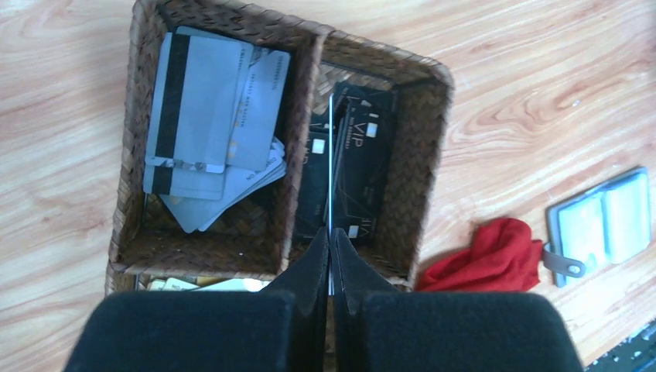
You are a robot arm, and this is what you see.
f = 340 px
**Locate the dark wicker basket and estimate the distance from the camera (inches).**
(421, 170), 9.6 inches

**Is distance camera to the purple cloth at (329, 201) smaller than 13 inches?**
I don't see any purple cloth in this image.

